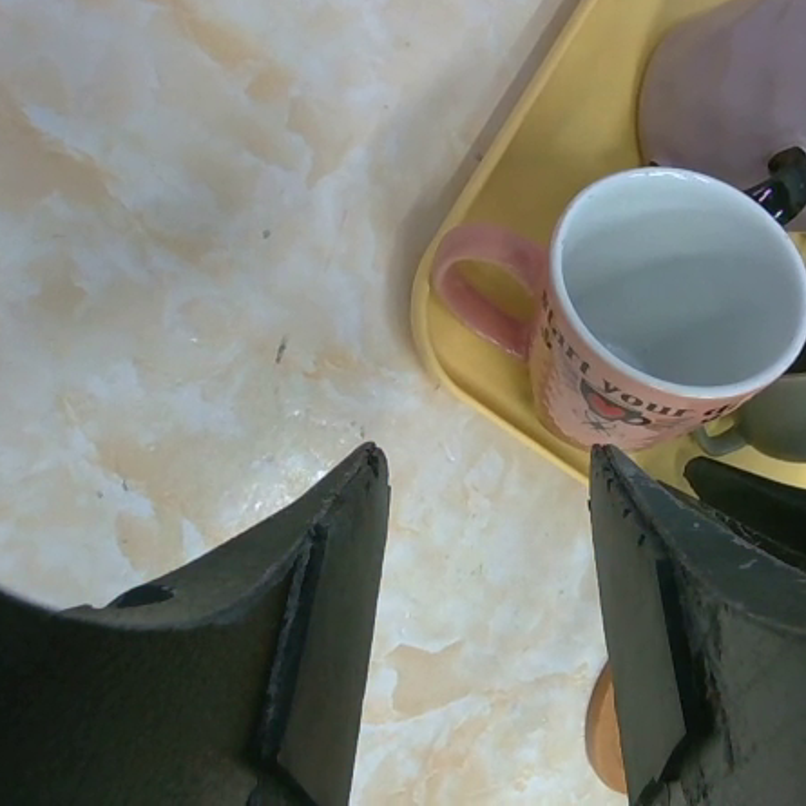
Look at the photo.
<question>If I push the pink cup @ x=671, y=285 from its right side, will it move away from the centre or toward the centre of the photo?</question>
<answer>toward the centre</answer>
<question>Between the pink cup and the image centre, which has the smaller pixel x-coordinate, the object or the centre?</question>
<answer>the centre</answer>
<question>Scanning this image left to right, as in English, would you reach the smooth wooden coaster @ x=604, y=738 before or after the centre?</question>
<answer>after</answer>
